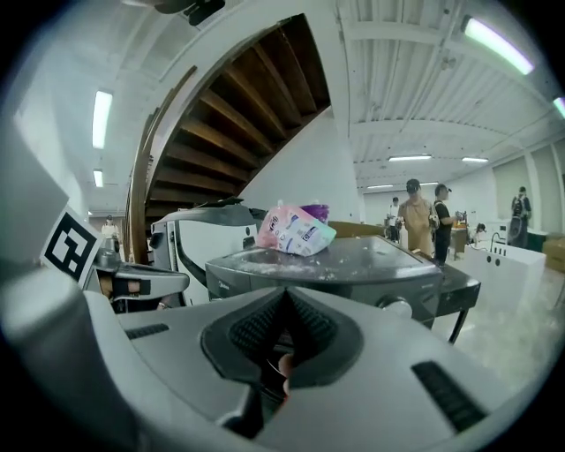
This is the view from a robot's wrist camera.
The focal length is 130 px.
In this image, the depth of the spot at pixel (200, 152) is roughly 114.4 cm.
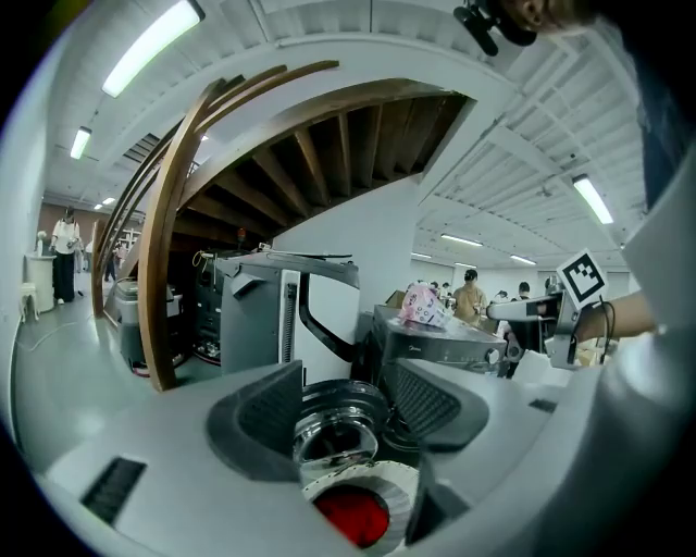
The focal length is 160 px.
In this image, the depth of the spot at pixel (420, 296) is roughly 77.5 cm.
